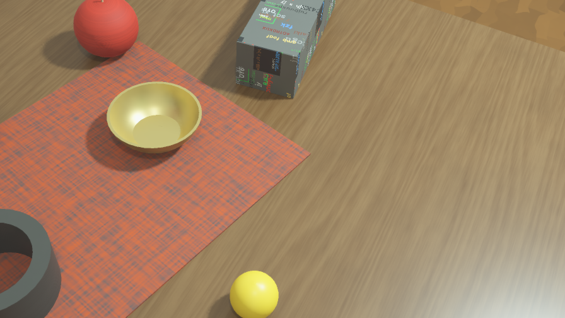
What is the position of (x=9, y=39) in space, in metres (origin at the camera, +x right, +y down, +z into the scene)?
(-0.339, -0.148, 0.813)

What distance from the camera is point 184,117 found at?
0.73m

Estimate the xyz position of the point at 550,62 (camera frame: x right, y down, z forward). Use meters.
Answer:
(0.348, -0.126, 0.853)

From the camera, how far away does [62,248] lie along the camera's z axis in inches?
24.37

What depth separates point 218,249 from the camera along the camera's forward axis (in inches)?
24.88

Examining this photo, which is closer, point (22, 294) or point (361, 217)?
point (22, 294)

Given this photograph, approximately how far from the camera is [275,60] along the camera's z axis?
2.432ft

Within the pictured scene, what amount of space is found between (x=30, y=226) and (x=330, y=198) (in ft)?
0.95

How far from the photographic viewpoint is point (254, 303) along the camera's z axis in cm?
55.7

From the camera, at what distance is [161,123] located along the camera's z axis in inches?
28.66

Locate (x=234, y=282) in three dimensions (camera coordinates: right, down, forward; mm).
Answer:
(-41, 108, 572)

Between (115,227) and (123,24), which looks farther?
(123,24)

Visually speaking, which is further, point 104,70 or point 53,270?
point 104,70

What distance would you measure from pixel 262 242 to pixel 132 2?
0.42 metres

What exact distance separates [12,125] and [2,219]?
0.17 m

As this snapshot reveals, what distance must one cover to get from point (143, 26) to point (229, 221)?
32.9 cm

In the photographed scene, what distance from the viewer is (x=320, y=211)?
0.67 m

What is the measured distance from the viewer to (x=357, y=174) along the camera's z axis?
0.71m

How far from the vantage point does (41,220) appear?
0.64 metres

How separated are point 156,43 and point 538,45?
50.1 cm

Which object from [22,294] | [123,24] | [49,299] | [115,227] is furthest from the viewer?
[123,24]

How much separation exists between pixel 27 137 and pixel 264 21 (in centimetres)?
29.5

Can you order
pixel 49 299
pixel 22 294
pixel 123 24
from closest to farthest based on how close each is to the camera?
pixel 22 294 → pixel 49 299 → pixel 123 24
